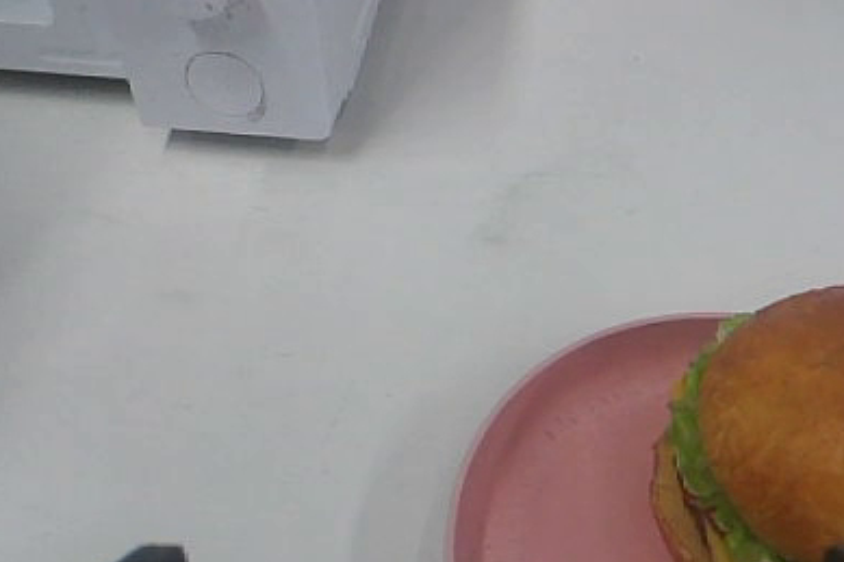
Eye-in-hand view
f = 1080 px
Not the length, the width: how wide is the round button at (226, 85)? Answer in a sentence.
Answer:
A gripper closing on the round button at (226, 85) needs an opening of about 35 mm.
In this picture, how far from the camera is the round button at (226, 85)? Answer in a sentence.
Answer:
From the lens, the round button at (226, 85) is about 502 mm away.
